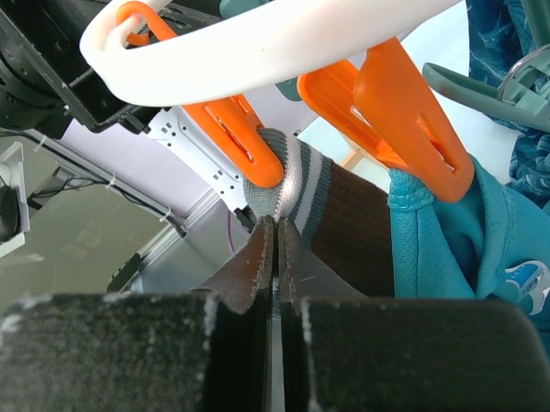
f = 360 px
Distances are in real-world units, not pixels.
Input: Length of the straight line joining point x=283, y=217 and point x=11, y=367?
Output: ~4.6 inches
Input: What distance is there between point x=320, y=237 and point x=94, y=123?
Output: ~5.2 inches
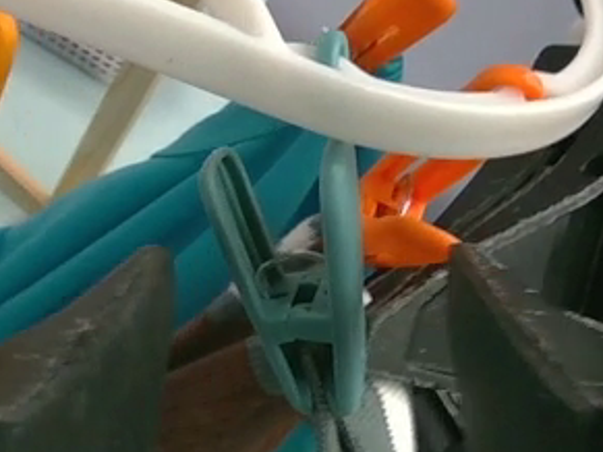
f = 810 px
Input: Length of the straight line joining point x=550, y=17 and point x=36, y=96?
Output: ~20.4 inches
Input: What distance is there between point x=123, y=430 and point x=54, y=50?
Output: ~27.2 inches
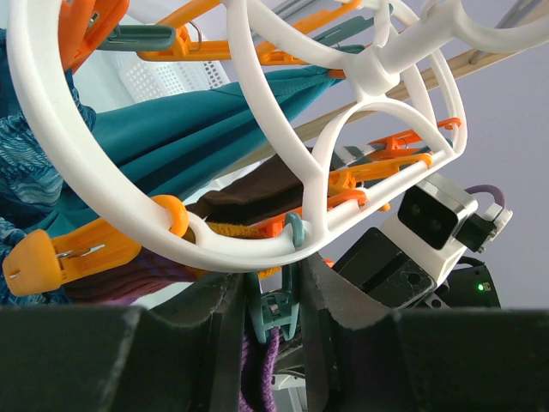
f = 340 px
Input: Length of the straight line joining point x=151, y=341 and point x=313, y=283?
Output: ~2.3 inches
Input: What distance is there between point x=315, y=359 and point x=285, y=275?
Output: ~1.8 inches
